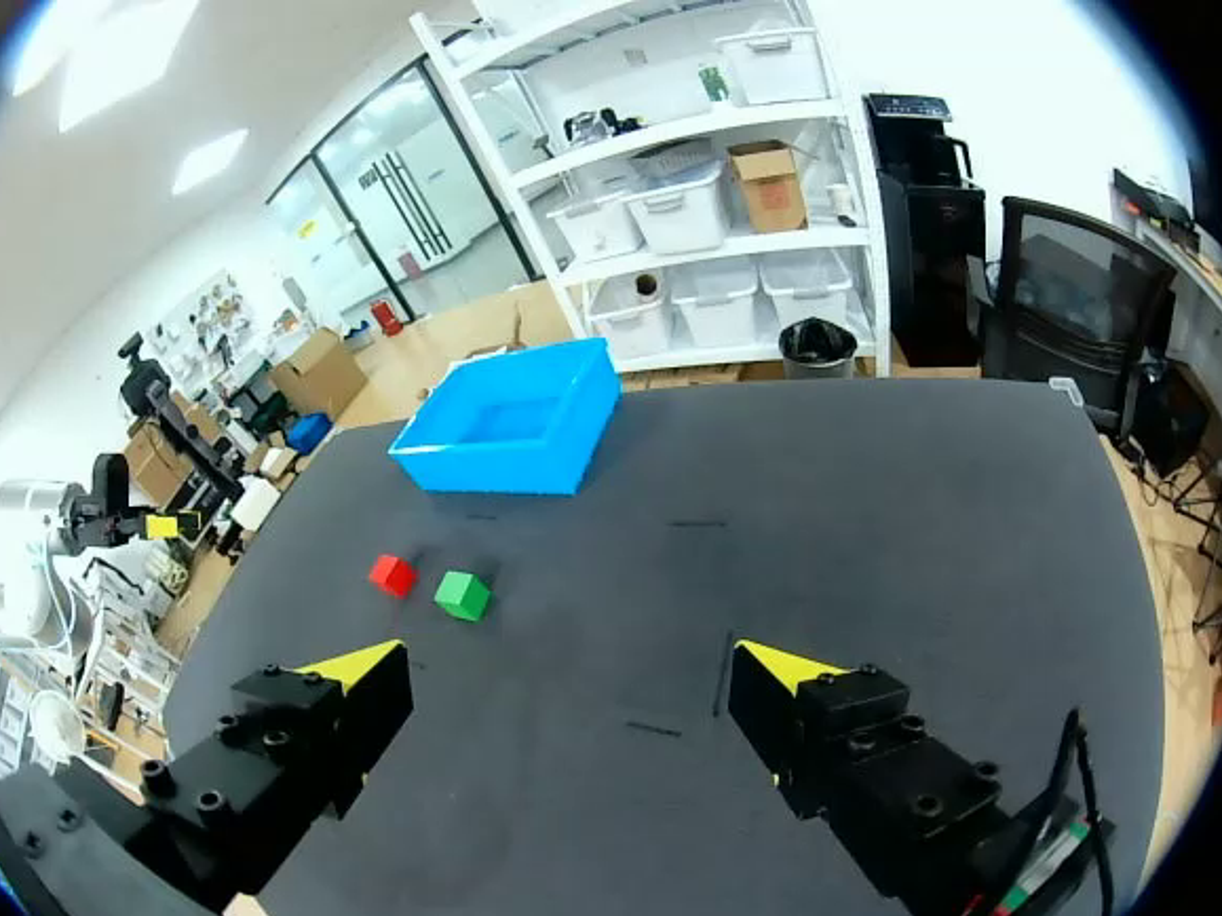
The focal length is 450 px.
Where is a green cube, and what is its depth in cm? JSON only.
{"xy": [463, 594], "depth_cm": 34.6}
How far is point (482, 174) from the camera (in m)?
2.768
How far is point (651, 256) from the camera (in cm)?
126.8
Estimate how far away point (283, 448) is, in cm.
307.8
